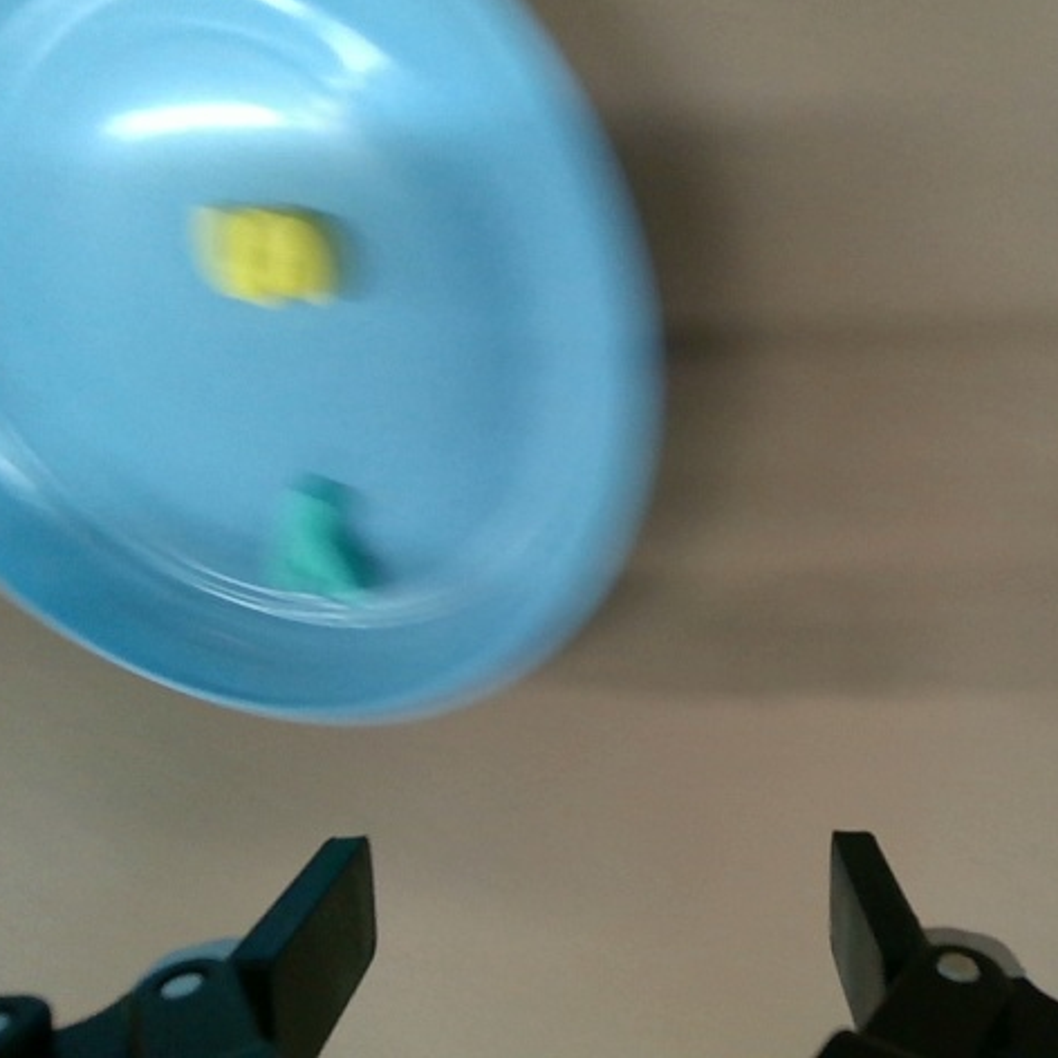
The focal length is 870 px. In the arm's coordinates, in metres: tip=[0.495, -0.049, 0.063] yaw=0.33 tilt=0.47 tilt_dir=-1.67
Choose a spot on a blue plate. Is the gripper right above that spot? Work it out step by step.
Blue plate: pixel (297, 319)
Going straight down, the gripper lands at: (673, 637)
Offset right in the image ≈ -0.084 m
Offset up in the image ≈ 0.083 m
Image right, in the arm's axes = (cos(yaw), sin(yaw)) = (cos(0.33), sin(0.33)) = (0.946, 0.324)
Image up, in the arm's axes = (-sin(yaw), cos(yaw)) = (-0.324, 0.946)
Move = offset right × image right + offset up × image up = -0.084 × (0.946, 0.324) + 0.083 × (-0.324, 0.946) = (-0.106, 0.051) m
Target = tip + move = (0.495, -0.049) + (-0.106, 0.051) = (0.389, 0.002) m
Length of the move = √((-0.106)² + 0.051²) = 0.118 m
Lined up (within 0.02 m)? 0.118 ≥ 0.02, so no
